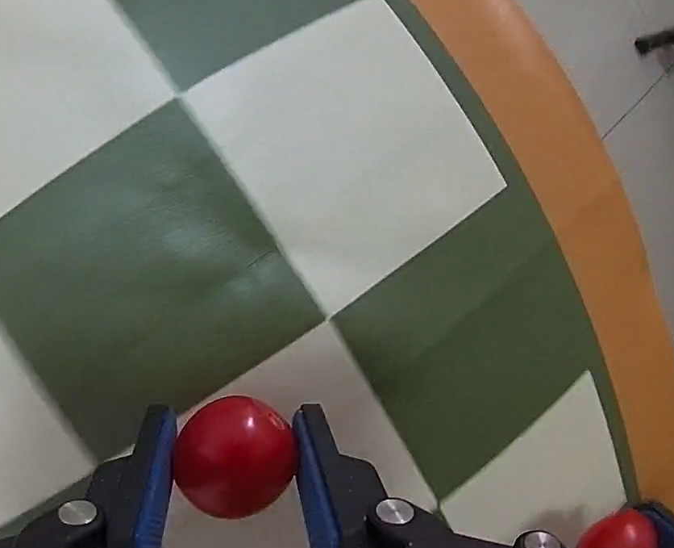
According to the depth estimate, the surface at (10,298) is 11.6 cm from the camera.
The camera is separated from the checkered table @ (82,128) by 12.1 cm.
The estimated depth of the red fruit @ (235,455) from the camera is 10.8 cm.
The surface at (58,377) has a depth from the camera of 12.0 cm.
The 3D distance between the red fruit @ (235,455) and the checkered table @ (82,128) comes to 9.7 cm.
